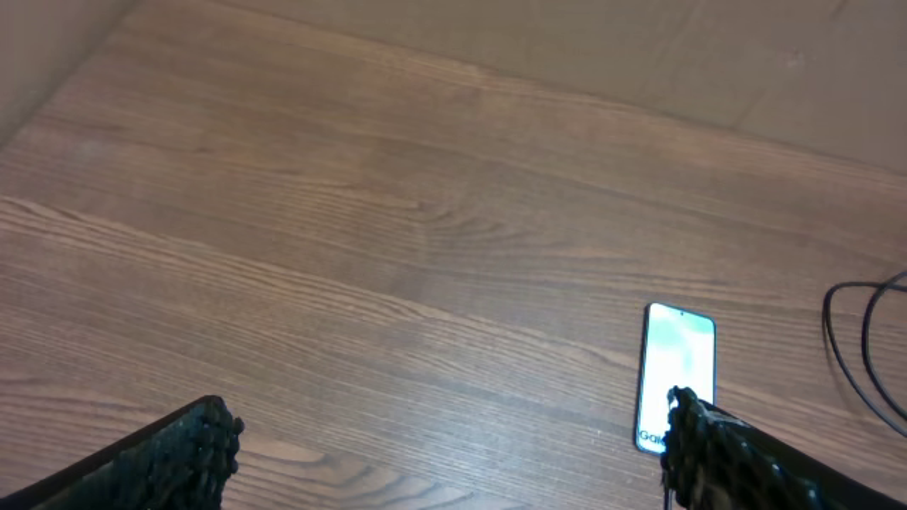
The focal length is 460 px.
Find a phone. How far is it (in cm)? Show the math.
Location: (678, 330)
Edges: (639, 377), (714, 383)
Apparent size = sqrt((714 - 639)**2 + (383 - 377)**2) = 75 px
Actual size ~ 7.9 cm
Distance = focal length * actual size / apparent size = 460 * 7.9 / 75 = 48.5 cm
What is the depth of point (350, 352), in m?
0.452
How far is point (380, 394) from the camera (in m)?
0.437
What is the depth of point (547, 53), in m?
0.624
